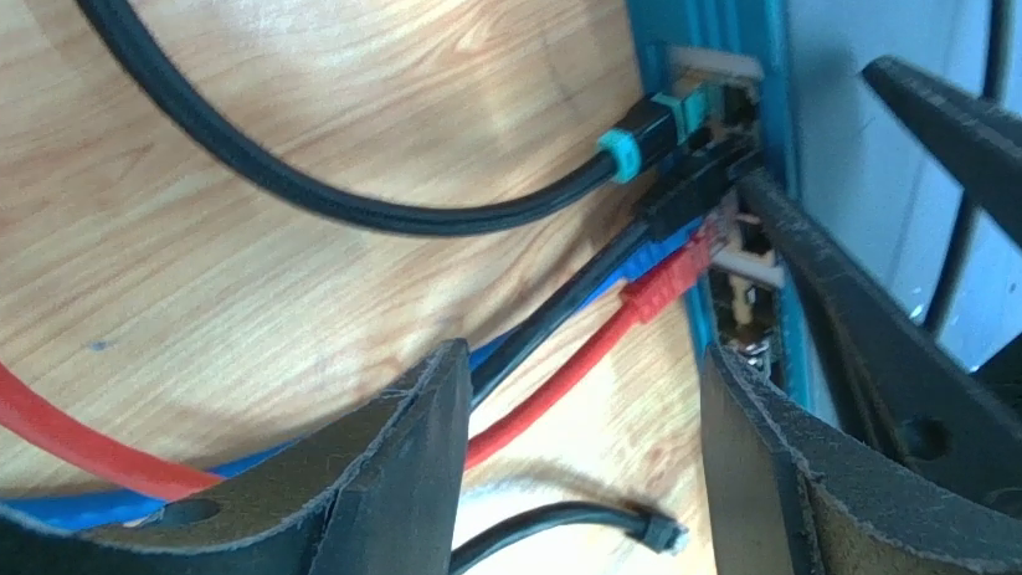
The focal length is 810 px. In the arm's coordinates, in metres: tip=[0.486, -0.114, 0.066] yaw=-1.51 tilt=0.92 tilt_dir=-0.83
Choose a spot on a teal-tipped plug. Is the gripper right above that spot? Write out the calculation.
Teal-tipped plug: at (661, 129)
Where the gripper would land: (426, 291)
Error right in the image ~ 0.057 m
Error up in the image ~ 0.033 m
Image right, in the arm's axes = (cos(yaw), sin(yaw)) = (cos(-1.51), sin(-1.51)) = (0.061, -0.998)
Image up, in the arm's axes = (-sin(yaw), cos(yaw)) = (0.998, 0.061)
Move = error right * image right + error up * image up = 0.057 * (0.061, -0.998) + 0.033 * (0.998, 0.061) = (0.036, -0.055) m
Goal = tip + move = (0.486, -0.114) + (0.036, -0.055) = (0.522, -0.169) m
Distance to move = sqrt(0.036**2 + (-0.055)**2) = 0.066 m
Lined up (within 0.02 m)? 0.066 >= 0.02, so no
